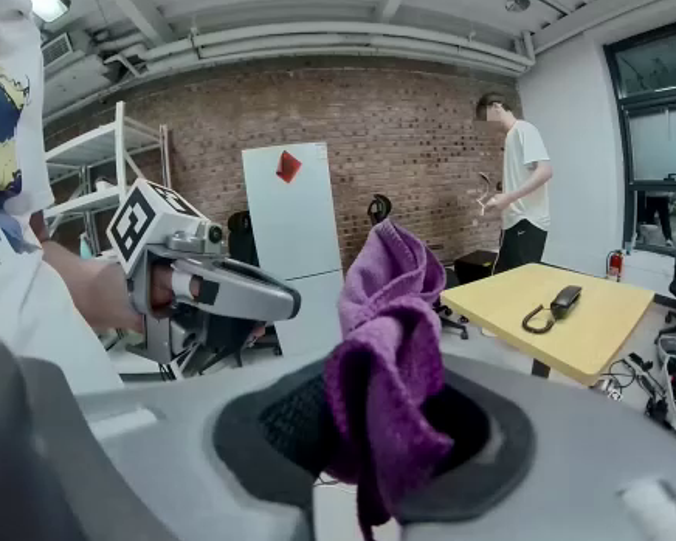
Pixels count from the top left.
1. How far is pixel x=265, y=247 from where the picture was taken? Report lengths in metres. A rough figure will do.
Its depth is about 1.4 meters.
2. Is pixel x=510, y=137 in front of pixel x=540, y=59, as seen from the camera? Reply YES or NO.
YES
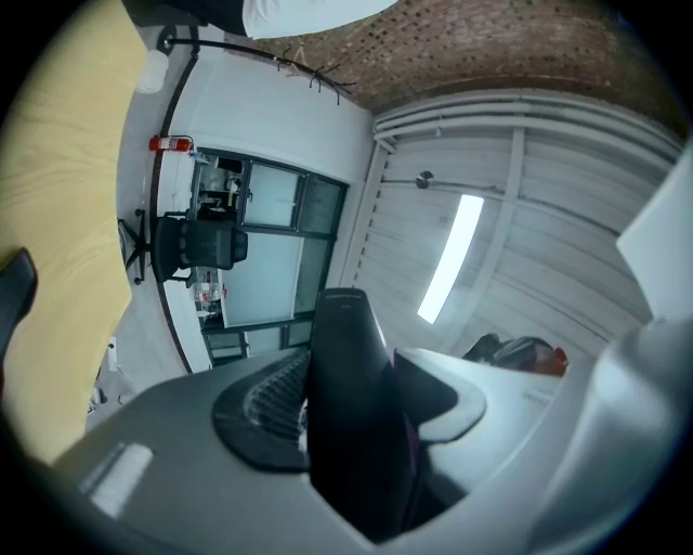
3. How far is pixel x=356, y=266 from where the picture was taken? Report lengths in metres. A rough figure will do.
Its depth is about 2.8 meters.
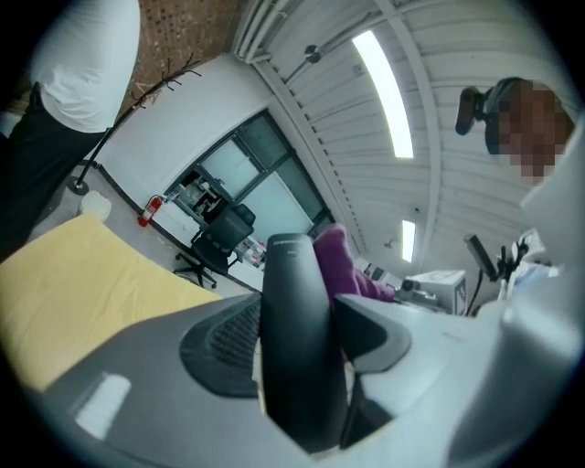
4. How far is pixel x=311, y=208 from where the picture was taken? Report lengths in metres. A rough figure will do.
Its depth is about 3.2 meters.
